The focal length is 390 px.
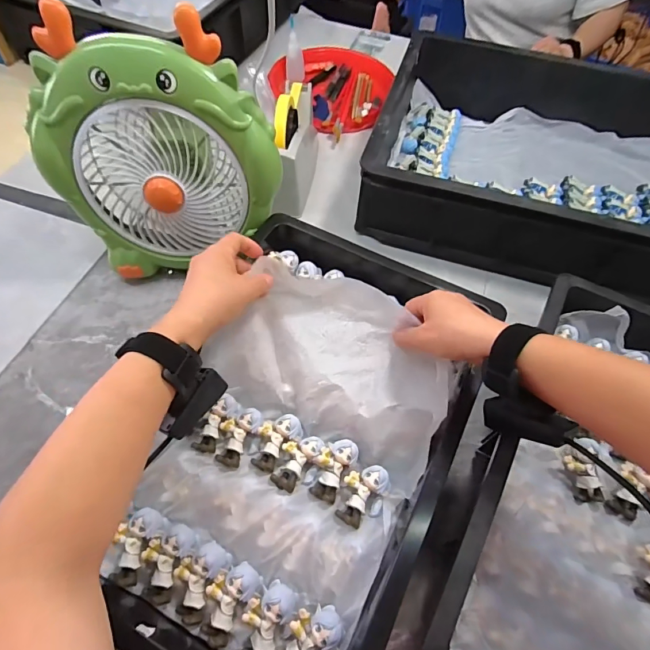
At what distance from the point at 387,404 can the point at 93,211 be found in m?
0.404

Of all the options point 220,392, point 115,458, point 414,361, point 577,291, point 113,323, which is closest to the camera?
point 115,458

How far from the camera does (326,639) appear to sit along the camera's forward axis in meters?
0.284

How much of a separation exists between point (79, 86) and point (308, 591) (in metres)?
0.500

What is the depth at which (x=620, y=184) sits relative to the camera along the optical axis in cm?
65.7

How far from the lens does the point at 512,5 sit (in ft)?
3.212

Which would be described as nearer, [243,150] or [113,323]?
[243,150]

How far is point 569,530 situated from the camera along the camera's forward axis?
36.0cm

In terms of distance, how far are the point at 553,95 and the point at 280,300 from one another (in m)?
0.627

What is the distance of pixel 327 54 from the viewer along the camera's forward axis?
86.3cm

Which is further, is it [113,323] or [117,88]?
[113,323]

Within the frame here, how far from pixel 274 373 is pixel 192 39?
315 mm

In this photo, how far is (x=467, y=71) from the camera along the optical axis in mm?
730

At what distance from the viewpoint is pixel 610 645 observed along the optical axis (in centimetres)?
30.3

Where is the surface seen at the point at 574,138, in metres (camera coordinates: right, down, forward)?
(0.463, -0.338, 0.762)

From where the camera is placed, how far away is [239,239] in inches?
15.86

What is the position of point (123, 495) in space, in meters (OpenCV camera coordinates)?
(-0.143, 0.122, 0.260)

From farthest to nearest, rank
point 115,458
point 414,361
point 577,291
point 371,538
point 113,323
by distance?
point 113,323 > point 577,291 > point 414,361 > point 371,538 > point 115,458

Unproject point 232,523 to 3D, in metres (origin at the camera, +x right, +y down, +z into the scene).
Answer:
(-0.087, 0.187, 0.340)

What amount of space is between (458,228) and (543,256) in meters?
0.120

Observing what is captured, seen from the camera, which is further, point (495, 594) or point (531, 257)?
point (531, 257)

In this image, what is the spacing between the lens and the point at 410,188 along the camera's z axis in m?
0.546

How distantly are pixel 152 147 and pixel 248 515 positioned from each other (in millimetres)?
432
